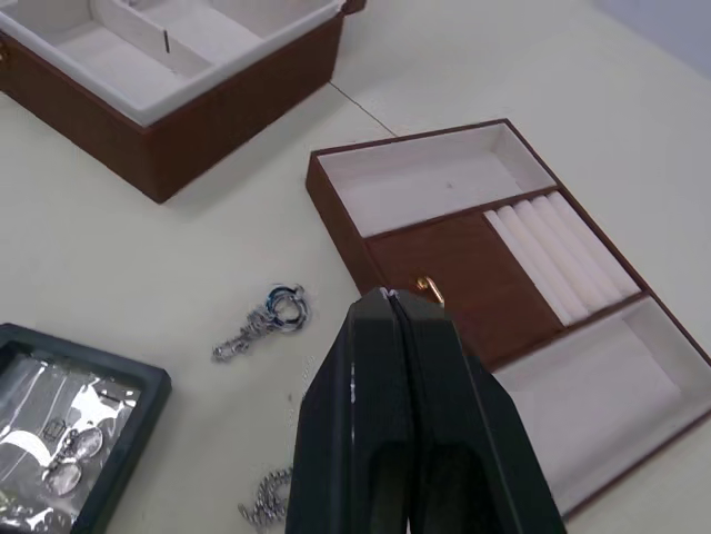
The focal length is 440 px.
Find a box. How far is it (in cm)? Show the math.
Pixel: (456, 216)
Edges: (380, 141), (647, 457)
Span in pixels = √((647 − 380)² + (457 − 141)²) = 414 px
Actual span ≈ 21.3 cm
Depth = focal length × actual span / span in pixels = 440 × 21.3 / 414 = 22.6 cm
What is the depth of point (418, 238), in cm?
22.9
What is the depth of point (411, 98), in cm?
34.5
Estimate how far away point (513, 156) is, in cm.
30.8
